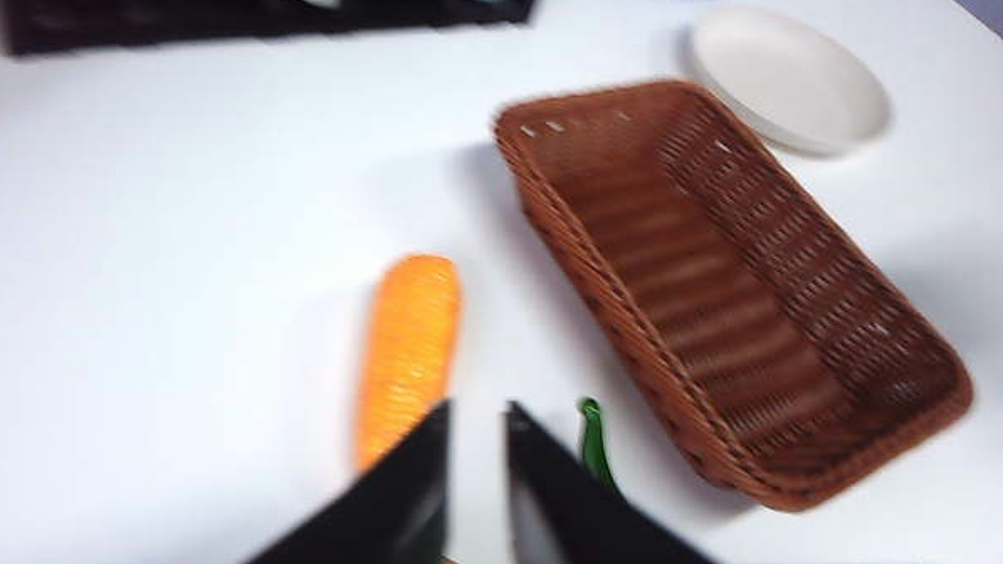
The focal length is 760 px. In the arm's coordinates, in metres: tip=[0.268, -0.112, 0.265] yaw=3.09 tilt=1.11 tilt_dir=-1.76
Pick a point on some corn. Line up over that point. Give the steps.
Corn: pixel (407, 356)
Where the gripper would land: below the image
Error right in the image: about 0.014 m
Error up in the image: about 0.150 m
Image right, in the arm's axes = (cos(yaw), sin(yaw)) = (cos(3.09), sin(3.09)) = (-0.999, 0.052)
Image up, in the arm's axes = (-sin(yaw), cos(yaw)) = (-0.052, -0.999)
Move = error right * image right + error up * image up = 0.014 * (-0.999, 0.052) + 0.150 * (-0.052, -0.999) = (-0.022, -0.149) m
Goal = tip + move = (0.268, -0.112) + (-0.022, -0.149) = (0.246, -0.261) m
Distance to move = sqrt((-0.022)^2 + (-0.149)^2) = 0.151 m
Already lined up (within 0.02 m)? 0.151 >= 0.02, so no
